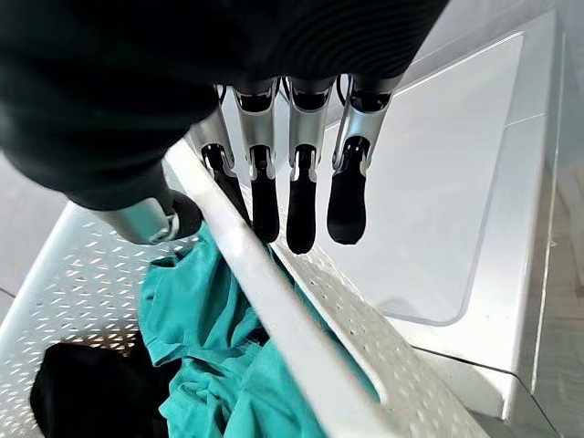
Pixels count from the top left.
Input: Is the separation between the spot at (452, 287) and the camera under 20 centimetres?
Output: No
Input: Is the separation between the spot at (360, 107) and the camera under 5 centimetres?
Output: No
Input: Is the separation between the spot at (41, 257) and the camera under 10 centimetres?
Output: No
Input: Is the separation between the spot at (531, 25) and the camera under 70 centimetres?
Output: Yes
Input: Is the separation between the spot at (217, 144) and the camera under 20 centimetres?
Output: Yes
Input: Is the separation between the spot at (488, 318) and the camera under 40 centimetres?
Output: Yes
